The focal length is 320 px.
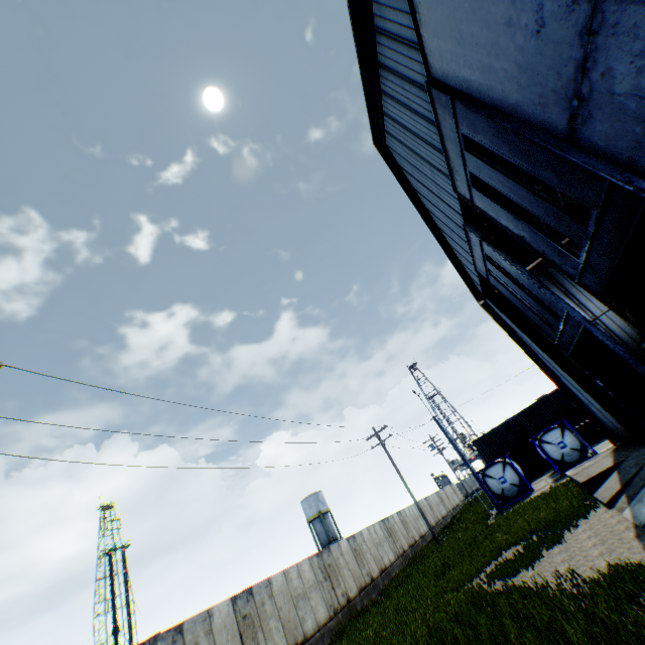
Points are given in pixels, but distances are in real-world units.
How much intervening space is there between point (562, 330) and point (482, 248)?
4709 mm

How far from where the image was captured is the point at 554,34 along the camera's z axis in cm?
505

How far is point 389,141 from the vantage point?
15.6 meters

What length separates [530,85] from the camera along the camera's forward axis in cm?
612

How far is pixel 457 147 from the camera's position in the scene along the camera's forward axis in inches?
391

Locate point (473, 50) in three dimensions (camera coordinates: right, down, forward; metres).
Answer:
(3.16, -5.69, 6.75)

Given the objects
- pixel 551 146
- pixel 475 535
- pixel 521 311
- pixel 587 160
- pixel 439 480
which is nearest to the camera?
pixel 587 160

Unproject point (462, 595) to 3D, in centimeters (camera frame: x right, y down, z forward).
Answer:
(449, 878, 1038)

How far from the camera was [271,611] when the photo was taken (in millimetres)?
14539

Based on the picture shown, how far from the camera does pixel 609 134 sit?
17.9 feet

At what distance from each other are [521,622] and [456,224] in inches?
574

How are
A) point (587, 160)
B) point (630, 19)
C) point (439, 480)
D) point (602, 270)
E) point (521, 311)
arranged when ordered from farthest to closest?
1. point (439, 480)
2. point (521, 311)
3. point (602, 270)
4. point (587, 160)
5. point (630, 19)

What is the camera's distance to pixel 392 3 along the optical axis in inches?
313

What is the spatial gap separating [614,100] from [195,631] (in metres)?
18.5

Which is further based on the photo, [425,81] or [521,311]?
[521,311]

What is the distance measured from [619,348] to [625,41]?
30.6 feet

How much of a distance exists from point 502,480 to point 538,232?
2379cm

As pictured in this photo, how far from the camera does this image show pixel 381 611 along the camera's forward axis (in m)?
14.3

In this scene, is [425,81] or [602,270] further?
[425,81]

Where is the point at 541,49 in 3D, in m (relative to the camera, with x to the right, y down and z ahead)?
(3.68, -4.58, 5.41)

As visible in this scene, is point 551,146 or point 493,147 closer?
point 551,146

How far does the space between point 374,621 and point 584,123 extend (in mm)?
18461

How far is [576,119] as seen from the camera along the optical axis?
5785 millimetres
